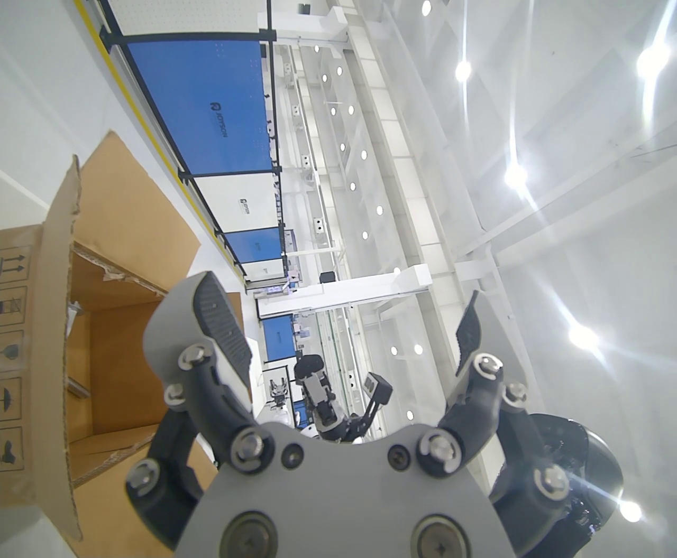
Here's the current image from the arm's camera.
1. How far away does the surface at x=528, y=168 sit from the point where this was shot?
12.4 feet
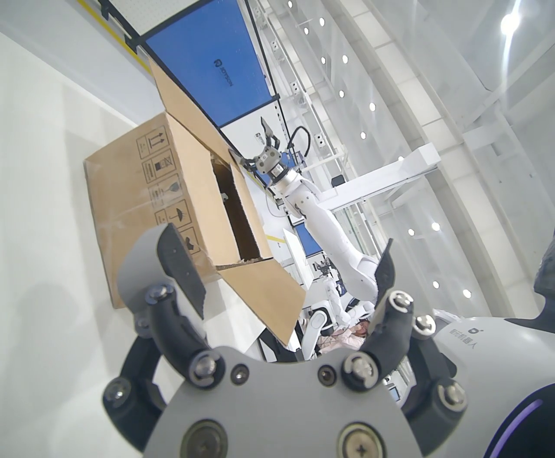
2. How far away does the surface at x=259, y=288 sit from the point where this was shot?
1.0 feet
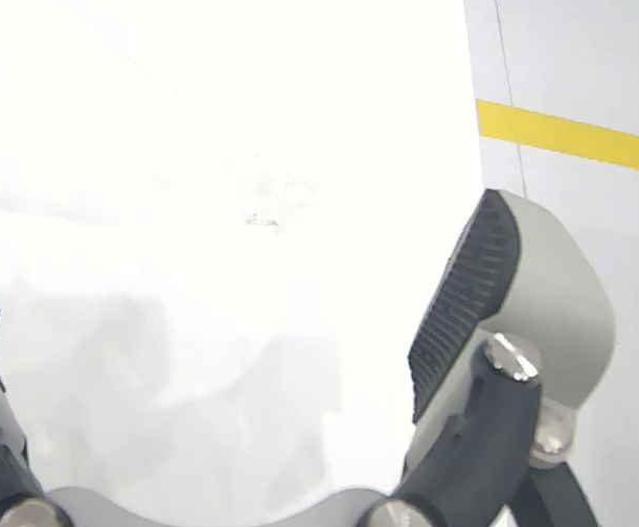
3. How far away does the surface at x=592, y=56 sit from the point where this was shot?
4.3 feet
